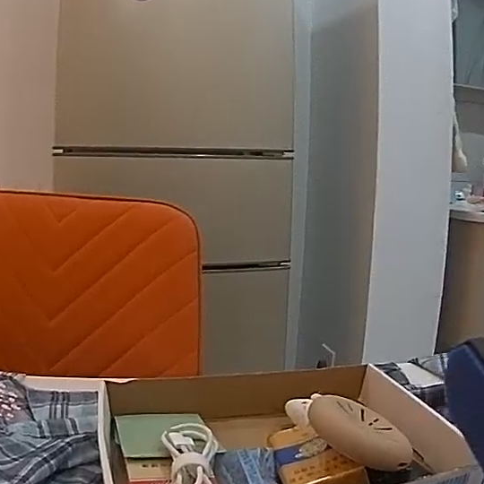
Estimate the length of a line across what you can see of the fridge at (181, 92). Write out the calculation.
Physical size ≈ 51.0 cm
Edge pixels: (55, 90), (292, 95)
Size in the image = √((292 - 55)² + (95 - 90)²) = 237 px
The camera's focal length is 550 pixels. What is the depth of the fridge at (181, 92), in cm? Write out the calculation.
Depth = focal length × physical size / size in the image = 550 × 51.0 / 237 = 118.4 cm
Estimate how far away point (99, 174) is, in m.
1.122
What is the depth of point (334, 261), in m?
1.549
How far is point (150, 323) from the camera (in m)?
0.581
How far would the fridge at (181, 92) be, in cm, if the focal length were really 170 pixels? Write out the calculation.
Depth = focal length × physical size / size in the image = 170 × 51.0 / 237 = 36.6 cm
